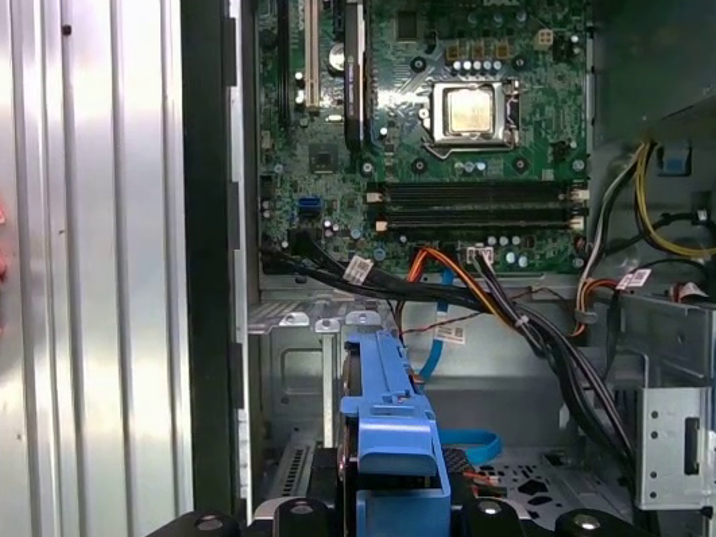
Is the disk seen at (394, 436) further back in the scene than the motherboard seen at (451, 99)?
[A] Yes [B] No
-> [B] No
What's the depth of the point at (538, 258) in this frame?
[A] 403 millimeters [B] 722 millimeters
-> [A] 403 millimeters
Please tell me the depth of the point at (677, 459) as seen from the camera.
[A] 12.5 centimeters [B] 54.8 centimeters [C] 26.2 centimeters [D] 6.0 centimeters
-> [C] 26.2 centimeters
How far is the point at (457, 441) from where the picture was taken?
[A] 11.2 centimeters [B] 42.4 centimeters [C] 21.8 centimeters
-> [B] 42.4 centimeters
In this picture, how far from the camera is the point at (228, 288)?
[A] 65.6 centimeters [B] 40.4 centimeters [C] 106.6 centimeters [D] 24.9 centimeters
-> [D] 24.9 centimeters
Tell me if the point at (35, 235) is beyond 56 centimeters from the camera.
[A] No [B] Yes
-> [A] No
